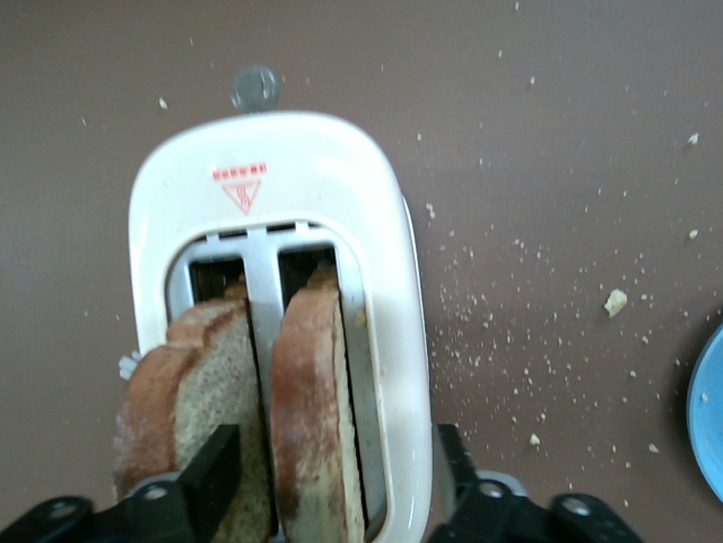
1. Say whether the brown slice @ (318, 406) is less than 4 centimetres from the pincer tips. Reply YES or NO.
NO
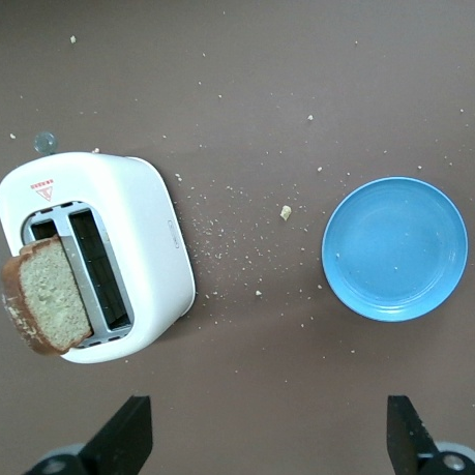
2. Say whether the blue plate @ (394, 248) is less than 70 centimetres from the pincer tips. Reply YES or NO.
YES
